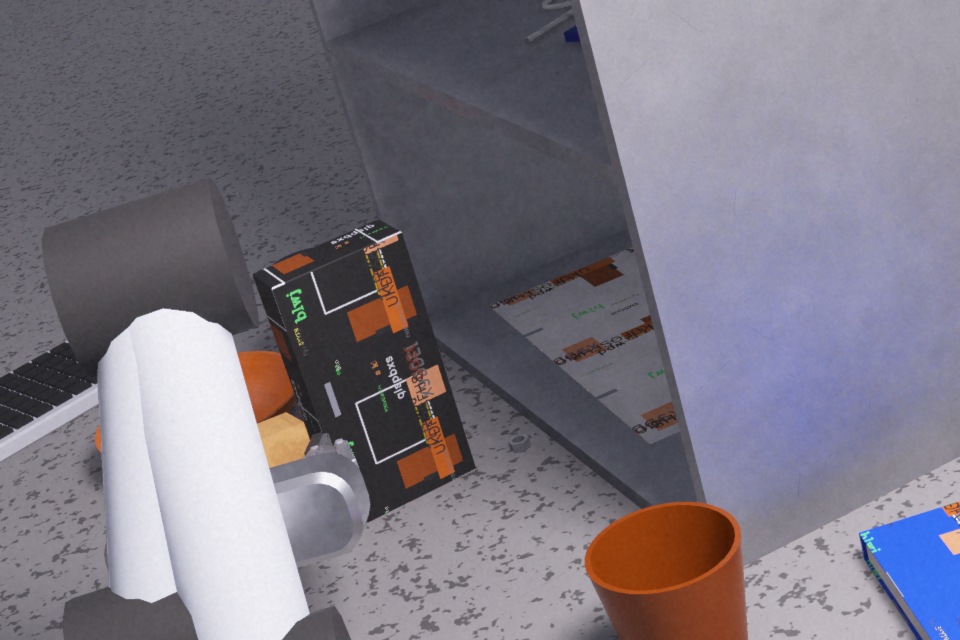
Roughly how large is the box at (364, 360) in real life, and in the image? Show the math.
Real size ~ 18.1 cm
Edges: (323, 243), (414, 499)
Apparent size = sqrt((414 - 323)**2 + (499 - 243)**2) = 272 px
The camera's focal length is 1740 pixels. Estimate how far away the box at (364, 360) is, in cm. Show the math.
Distance = focal length * real size / apparent size = 1740 * 18.1 / 272 = 115.8 cm
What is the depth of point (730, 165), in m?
0.895
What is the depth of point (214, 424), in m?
0.758
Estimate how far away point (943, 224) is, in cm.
96.1
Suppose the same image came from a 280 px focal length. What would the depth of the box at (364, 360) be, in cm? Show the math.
Distance = focal length * real size / apparent size = 280 * 18.1 / 272 = 18.6 cm
